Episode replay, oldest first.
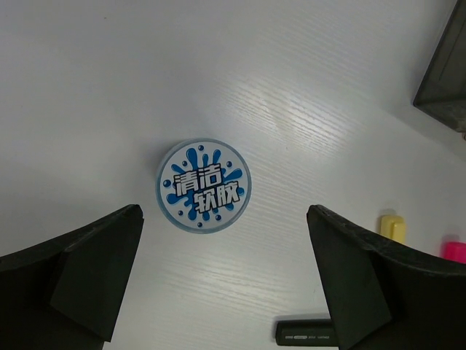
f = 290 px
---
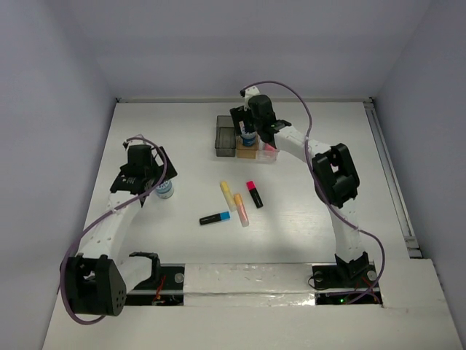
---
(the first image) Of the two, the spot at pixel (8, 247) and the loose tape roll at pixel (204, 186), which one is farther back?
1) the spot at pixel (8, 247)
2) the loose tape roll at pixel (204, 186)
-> 1)
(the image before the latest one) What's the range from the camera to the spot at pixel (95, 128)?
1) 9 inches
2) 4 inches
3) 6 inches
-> 1)
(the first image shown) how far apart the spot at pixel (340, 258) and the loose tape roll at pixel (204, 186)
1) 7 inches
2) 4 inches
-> 2)
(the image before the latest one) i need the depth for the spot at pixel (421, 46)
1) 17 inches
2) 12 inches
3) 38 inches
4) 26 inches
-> 2)
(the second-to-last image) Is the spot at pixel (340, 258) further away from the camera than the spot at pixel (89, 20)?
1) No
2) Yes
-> 1)
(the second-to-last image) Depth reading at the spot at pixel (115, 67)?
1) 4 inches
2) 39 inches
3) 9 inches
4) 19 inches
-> 3)
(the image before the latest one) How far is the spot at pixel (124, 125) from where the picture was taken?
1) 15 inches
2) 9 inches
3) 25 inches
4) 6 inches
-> 2)
